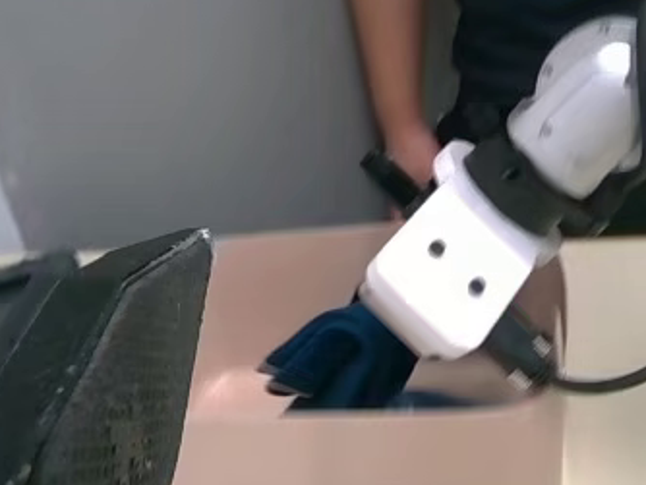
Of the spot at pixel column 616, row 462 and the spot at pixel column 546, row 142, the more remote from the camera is the spot at pixel column 616, row 462.
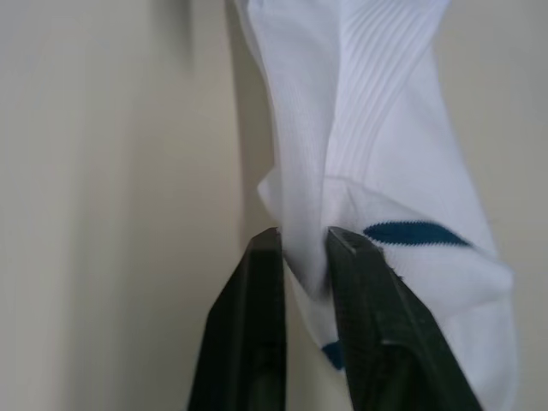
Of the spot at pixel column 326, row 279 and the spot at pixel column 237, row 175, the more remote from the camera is the spot at pixel column 237, row 175.
